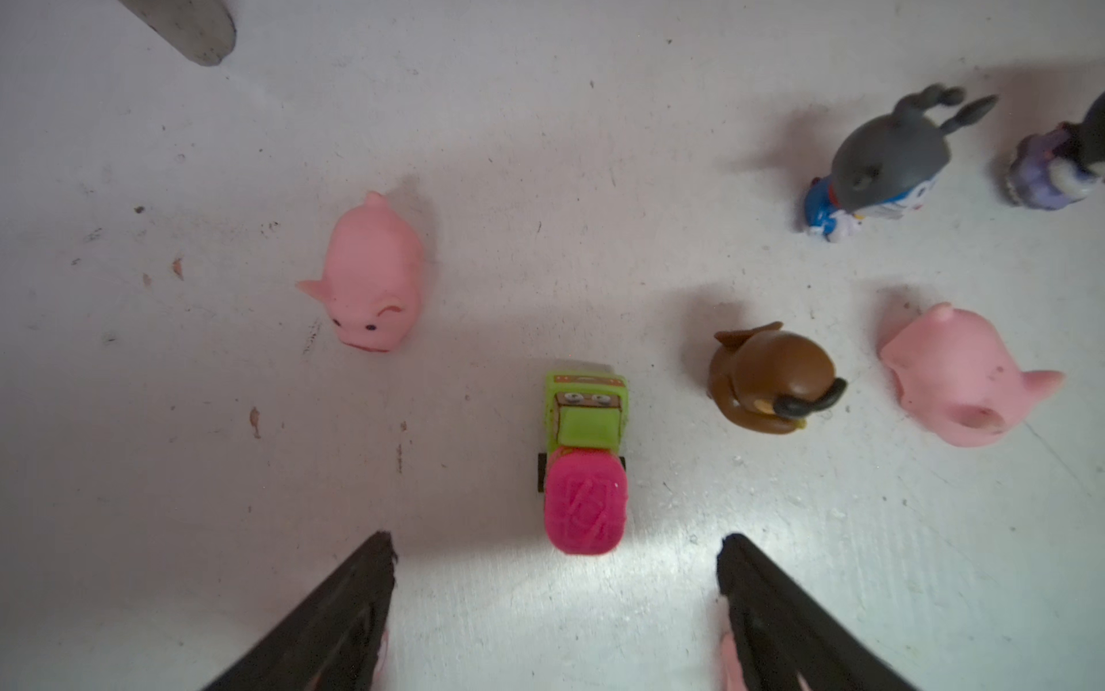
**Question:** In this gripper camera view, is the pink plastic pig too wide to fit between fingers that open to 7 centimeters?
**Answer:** no

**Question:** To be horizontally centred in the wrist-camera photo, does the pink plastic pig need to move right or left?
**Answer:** right

